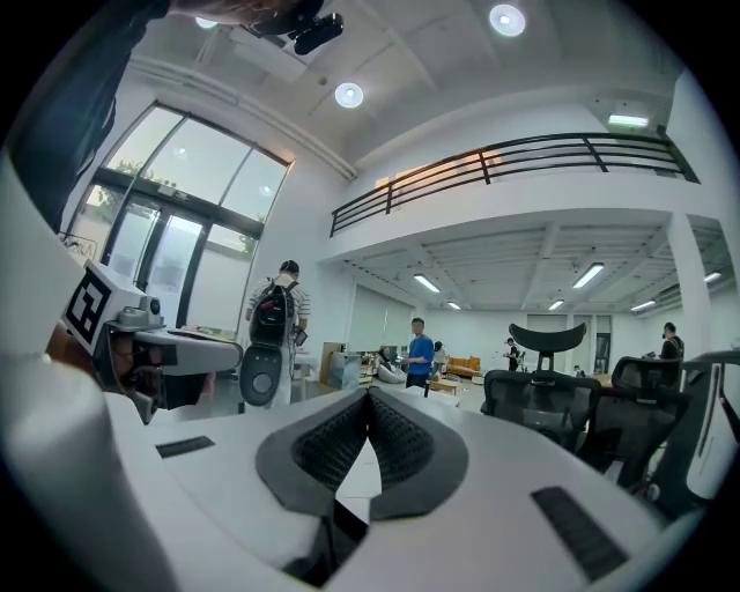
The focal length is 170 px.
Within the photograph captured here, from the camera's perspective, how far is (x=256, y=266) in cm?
260.3

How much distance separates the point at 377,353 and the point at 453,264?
131.61 inches

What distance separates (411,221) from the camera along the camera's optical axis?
2.097 metres

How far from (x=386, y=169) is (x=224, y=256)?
3369 millimetres

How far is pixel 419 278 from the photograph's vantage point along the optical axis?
332.5 centimetres

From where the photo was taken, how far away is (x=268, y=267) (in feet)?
9.029

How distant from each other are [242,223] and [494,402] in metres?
3.826

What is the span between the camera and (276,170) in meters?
2.862

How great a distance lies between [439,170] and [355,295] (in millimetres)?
3130

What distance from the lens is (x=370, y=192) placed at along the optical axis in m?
2.891

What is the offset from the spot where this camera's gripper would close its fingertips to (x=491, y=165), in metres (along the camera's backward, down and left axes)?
(-1.497, -1.716, -1.529)

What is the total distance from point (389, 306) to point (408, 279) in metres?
1.271

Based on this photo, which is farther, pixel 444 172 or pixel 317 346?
pixel 317 346

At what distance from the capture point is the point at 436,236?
2.075 m

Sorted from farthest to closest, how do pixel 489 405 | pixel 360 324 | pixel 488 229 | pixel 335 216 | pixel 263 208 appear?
1. pixel 360 324
2. pixel 335 216
3. pixel 263 208
4. pixel 488 229
5. pixel 489 405

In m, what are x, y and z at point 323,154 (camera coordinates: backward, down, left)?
(-3.144, -3.196, 1.044)

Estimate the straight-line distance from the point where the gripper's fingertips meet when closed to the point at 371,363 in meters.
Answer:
5.072

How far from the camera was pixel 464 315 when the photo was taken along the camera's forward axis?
5.751 metres

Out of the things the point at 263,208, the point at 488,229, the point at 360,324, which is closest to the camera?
the point at 488,229

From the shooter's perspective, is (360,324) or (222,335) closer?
(222,335)

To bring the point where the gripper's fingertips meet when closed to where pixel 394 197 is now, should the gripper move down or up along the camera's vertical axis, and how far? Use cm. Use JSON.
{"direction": "up", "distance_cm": 169.0}

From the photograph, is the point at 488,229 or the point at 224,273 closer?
the point at 488,229

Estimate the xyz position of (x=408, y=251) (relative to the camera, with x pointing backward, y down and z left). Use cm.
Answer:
(-296.0, -82.7, -67.2)

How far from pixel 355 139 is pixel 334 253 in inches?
129.57

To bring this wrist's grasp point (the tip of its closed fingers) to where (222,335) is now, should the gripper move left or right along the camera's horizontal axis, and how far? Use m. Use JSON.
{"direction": "left", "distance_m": 2.421}

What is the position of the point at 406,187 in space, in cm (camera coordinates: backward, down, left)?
(-252.6, -180.0, -58.5)

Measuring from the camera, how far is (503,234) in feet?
6.313
